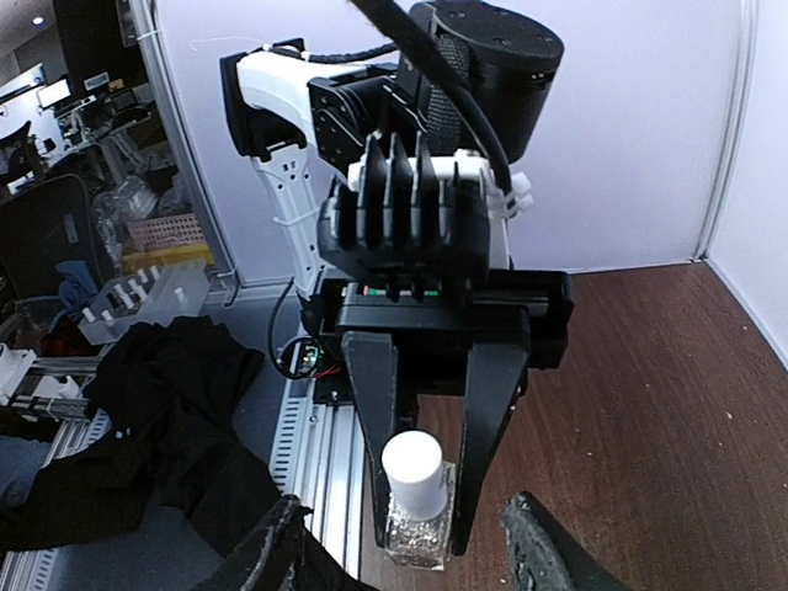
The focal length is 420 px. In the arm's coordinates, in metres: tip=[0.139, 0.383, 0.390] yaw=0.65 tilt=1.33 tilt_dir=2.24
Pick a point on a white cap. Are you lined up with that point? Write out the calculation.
White cap: at (411, 452)
Where the gripper would land if it went straight down: (417, 555)
Error right in the picture ≈ 0.002 m
Error up in the picture ≈ 0.017 m
Picture right, in the arm's axes = (cos(yaw), sin(yaw)) = (cos(0.65), sin(0.65)) = (0.796, 0.605)
Picture up, in the arm's axes = (-sin(yaw), cos(yaw)) = (-0.605, 0.796)
Move = error right × picture right + error up × picture up = 0.002 × (0.796, 0.605) + 0.017 × (-0.605, 0.796) = (-0.009, 0.015) m
Target = tip + move = (0.139, 0.383) + (-0.009, 0.015) = (0.130, 0.398) m
Length of the move = √((-0.009)² + 0.015²) = 0.017 m
Lined up (within 0.02 m)? 0.017 < 0.02, so yes
